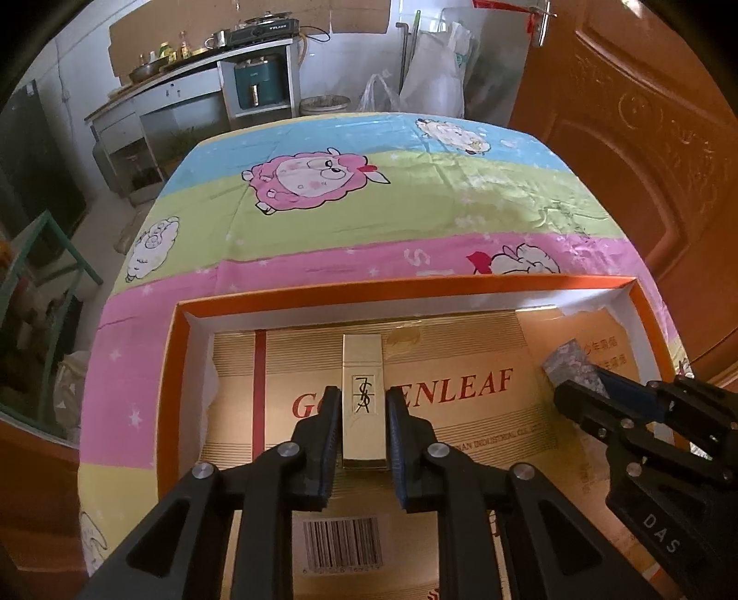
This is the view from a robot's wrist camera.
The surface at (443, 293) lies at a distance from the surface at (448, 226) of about 3.3in.
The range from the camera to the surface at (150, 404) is 4.8in.
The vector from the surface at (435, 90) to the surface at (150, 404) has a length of 51.3in.
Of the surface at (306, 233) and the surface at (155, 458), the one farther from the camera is the surface at (306, 233).
